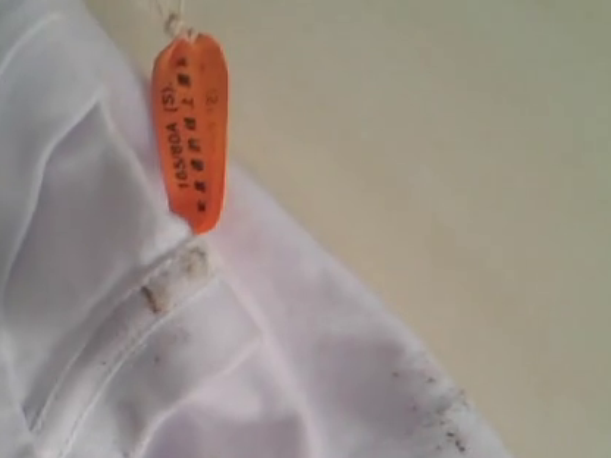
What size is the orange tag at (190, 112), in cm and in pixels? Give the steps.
Real span ≈ 4.3 cm
Edges: (190, 38), (190, 225)
Span in the image = 225 - 38 = 187 px
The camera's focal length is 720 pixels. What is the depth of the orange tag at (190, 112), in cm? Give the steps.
Distance from the camera = focal length · real span / span in the image = 720 · 4.3 / 187 = 16.6 cm
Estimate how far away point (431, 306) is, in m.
0.199
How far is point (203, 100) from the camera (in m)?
0.171
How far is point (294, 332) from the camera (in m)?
0.191
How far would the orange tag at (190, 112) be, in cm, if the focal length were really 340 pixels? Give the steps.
Distance from the camera = focal length · real span / span in the image = 340 · 4.3 / 187 = 7.8 cm
